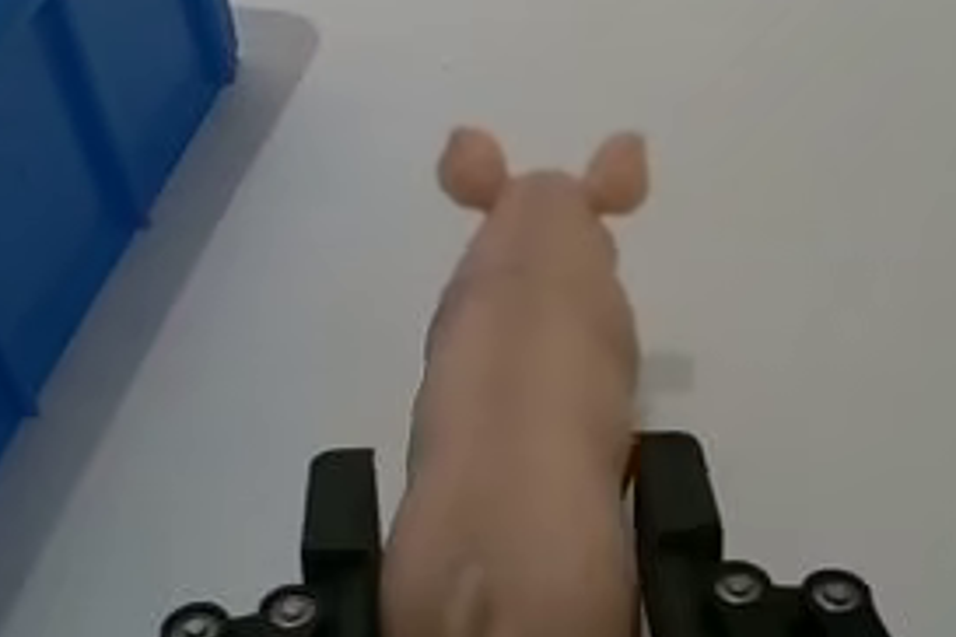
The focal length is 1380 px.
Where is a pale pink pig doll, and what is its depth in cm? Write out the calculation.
Pixel: (509, 575)
Edge pixels: (409, 452), (626, 455)
Span in pixels = sqrt((626 - 409)^2 + (455 - 452)^2) = 217 px
Actual span ≈ 2.6 cm
Depth = focal length * actual span / span in pixels = 1380 * 2.6 / 217 = 16.5 cm
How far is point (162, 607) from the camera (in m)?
0.202
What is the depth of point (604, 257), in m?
0.184
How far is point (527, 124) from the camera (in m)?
0.284
